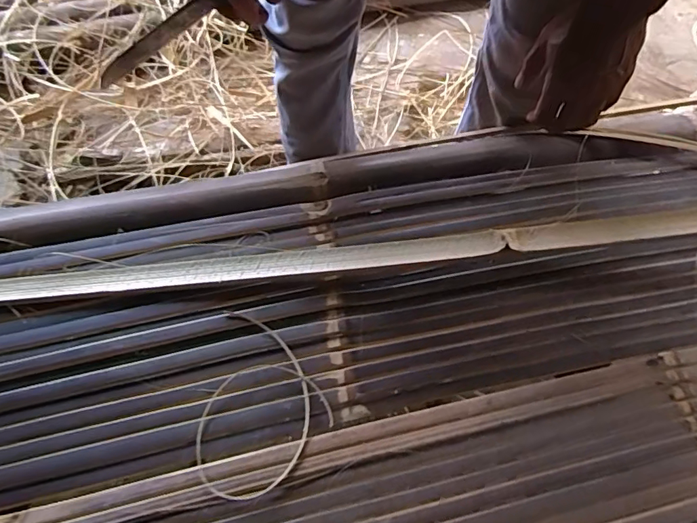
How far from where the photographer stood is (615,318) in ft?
1.519

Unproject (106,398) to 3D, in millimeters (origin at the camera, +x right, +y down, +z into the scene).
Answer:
(-205, 116, 402)

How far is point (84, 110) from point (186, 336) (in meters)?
0.774

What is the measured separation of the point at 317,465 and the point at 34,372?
0.255 m

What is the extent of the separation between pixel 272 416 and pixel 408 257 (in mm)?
186

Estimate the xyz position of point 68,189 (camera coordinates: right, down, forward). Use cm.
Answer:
(-54.5, -14.0, 92.0)

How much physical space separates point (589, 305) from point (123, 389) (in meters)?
0.441

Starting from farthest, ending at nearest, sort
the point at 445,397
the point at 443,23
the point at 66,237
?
the point at 443,23 > the point at 66,237 > the point at 445,397

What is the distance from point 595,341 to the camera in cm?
44.7

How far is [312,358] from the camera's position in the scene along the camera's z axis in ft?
1.382

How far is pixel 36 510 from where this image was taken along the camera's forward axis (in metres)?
0.355

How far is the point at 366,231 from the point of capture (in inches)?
19.56

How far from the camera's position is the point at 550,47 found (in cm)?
45.4

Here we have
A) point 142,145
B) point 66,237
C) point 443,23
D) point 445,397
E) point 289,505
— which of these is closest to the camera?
point 289,505

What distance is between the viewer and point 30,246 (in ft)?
1.528

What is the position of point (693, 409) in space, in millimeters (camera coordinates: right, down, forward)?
(307, 132, 422)

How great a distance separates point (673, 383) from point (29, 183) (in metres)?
1.064

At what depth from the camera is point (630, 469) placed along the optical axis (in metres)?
0.395

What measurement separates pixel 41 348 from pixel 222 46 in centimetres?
85.6

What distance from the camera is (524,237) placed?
44.3 centimetres

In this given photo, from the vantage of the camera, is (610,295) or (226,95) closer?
(610,295)

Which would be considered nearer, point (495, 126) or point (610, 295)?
point (610, 295)

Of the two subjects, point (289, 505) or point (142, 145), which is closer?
point (289, 505)
